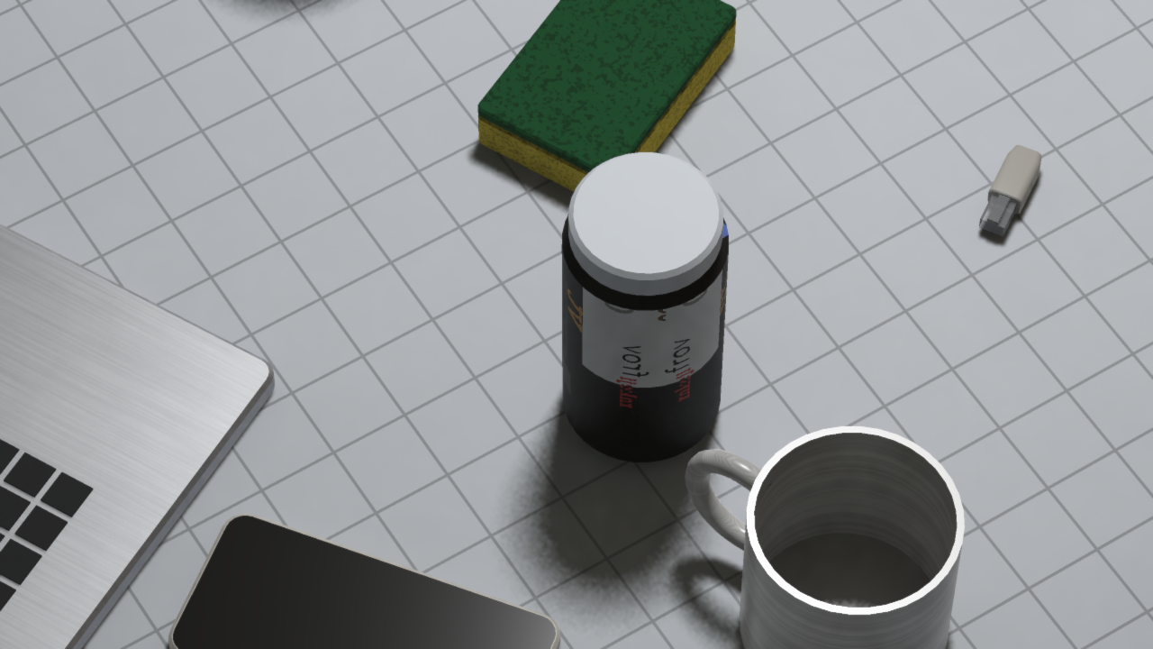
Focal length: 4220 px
The camera sees the mug @ 840,541 at a depth of 1.78 m.
The jar @ 643,306 sits 1.70 m from the camera.
The range from the camera to the plug @ 1011,188 is 1.87 m.
In this image, the depth of the sponge @ 603,82 is roughly 1.88 m.
From the viewpoint of this photo, pixel 885,611 is 1.67 m away.
Along the camera's viewing axis, pixel 68,446 is 1.80 m out.
The z-distance from the camera to pixel 999,351 is 1.84 m.
